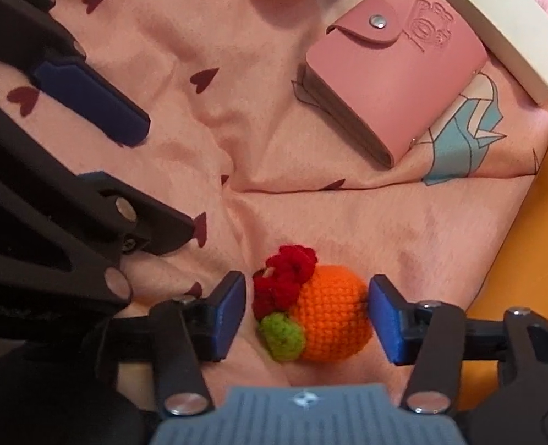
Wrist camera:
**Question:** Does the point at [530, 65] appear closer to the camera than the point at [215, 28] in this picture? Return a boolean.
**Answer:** false

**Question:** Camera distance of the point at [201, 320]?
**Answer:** 97 mm

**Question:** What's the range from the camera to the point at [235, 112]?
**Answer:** 181 mm

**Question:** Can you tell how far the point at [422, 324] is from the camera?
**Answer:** 92 mm

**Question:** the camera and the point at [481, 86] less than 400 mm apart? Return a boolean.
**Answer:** true

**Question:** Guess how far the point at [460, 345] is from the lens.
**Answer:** 73 mm

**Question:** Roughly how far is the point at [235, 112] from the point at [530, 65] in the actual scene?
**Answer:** 179 mm

